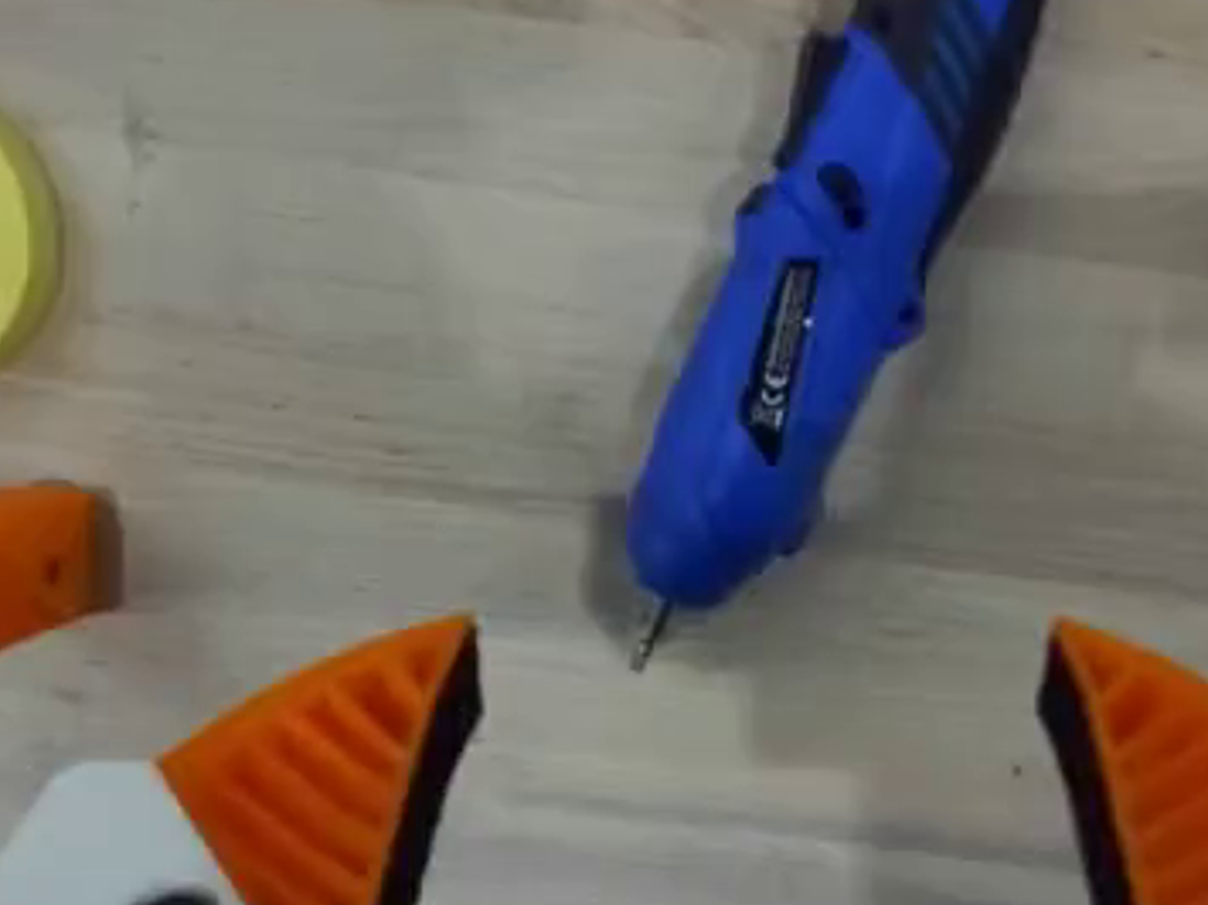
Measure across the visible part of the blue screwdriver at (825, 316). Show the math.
Physical size ≈ 4.9 cm
Edge pixels: (727, 277), (901, 346)
Size in pixels = √((901 − 727)² + (346 − 277)²) = 187 px
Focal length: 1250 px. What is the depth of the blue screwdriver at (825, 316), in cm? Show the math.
Distance = focal length × physical size / size in pixels = 1250 × 4.9 / 187 = 32.8 cm
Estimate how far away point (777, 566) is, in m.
0.367
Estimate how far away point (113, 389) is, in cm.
36.7
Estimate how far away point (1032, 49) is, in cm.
32.0
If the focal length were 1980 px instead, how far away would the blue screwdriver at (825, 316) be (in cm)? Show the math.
Distance = focal length × physical size / size in pixels = 1980 × 4.9 / 187 = 51.9 cm
